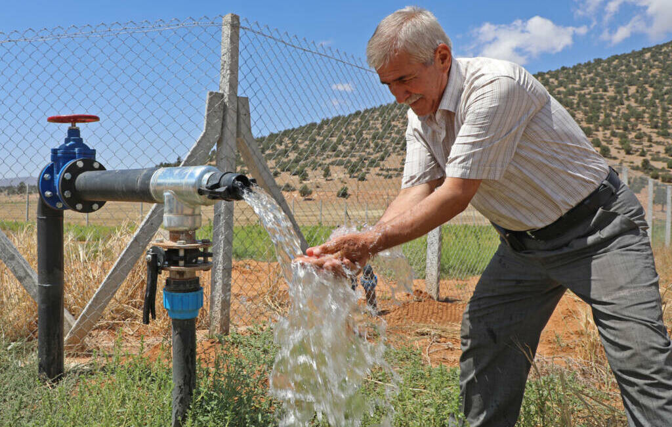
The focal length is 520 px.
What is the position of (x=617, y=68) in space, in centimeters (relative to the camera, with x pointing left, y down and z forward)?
(-2680, -1379, 4978)

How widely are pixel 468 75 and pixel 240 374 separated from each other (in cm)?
172

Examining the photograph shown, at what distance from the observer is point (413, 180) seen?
2.39 metres

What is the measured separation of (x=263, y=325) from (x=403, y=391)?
153cm

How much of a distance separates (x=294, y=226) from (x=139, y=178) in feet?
7.77

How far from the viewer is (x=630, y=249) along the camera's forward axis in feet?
6.19

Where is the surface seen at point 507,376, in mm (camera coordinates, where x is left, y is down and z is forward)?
(-762, 721, 2318)

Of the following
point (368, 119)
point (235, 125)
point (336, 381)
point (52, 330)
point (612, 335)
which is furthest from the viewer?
point (368, 119)

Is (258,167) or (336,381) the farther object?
(258,167)

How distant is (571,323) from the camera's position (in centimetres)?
512

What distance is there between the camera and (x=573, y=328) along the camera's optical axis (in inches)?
194

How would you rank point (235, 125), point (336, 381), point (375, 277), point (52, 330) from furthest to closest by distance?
point (375, 277), point (235, 125), point (52, 330), point (336, 381)

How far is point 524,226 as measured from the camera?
2121 mm

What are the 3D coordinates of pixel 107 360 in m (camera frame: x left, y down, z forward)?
(1.17, 0.75, 2.67)

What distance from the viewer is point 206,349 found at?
3598 mm

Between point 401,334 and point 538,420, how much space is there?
6.02 ft

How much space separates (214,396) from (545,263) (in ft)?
5.02

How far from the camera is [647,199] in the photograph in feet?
40.9

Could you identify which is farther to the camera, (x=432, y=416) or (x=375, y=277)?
(x=375, y=277)

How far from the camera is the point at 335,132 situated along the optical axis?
16.4 ft

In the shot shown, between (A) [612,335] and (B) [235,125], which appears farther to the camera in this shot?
(B) [235,125]

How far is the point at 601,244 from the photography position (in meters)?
1.94

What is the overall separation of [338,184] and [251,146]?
5.21ft
